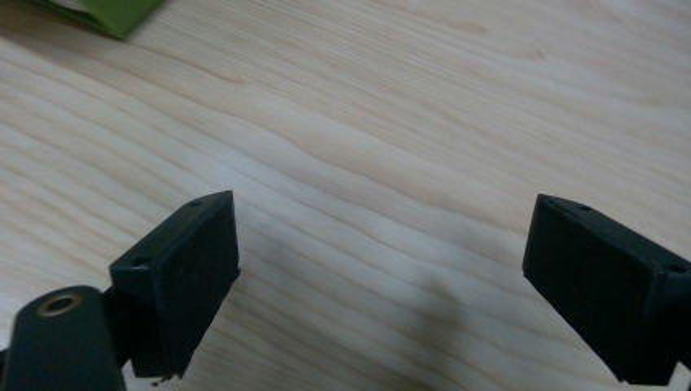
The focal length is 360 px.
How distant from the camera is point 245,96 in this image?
0.14m

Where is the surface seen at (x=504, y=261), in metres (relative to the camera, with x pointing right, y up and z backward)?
(0.056, -0.023, -0.124)

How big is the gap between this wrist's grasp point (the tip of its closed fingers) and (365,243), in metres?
0.01

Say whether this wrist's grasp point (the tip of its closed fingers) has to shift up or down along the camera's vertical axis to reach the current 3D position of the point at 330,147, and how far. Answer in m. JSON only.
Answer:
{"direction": "up", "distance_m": 0.024}

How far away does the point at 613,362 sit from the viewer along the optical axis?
0.222 ft

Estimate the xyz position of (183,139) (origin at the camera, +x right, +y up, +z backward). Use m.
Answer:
(-0.057, 0.020, -0.124)

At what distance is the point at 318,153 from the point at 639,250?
0.10m

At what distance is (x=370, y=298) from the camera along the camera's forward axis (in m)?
0.11

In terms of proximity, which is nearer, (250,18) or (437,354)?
(437,354)

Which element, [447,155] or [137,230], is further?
[447,155]

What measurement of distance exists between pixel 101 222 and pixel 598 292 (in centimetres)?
13.0

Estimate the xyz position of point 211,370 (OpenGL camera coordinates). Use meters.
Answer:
(-0.036, -0.047, -0.094)

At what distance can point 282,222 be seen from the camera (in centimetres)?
11.6

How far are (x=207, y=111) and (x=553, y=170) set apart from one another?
0.460 ft

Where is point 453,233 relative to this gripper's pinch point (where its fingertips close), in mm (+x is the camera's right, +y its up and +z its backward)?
(30, -7, -13)

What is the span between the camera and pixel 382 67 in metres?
0.16

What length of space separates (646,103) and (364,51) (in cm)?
14.7

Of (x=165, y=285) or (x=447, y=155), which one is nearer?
(x=165, y=285)

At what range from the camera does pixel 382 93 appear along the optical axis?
0.15m

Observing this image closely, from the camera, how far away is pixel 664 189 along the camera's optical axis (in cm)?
15.3

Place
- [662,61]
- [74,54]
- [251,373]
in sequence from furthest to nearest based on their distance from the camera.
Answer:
[662,61]
[74,54]
[251,373]

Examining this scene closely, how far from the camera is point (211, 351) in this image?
3.78 inches

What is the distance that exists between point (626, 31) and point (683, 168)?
0.315ft

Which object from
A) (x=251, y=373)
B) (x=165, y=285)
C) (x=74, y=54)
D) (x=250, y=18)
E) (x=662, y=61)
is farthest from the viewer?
(x=662, y=61)

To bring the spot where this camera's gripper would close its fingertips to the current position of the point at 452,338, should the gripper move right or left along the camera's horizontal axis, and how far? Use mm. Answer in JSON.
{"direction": "right", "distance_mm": 24}

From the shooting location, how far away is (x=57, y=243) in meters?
0.10

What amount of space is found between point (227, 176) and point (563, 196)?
0.426 ft
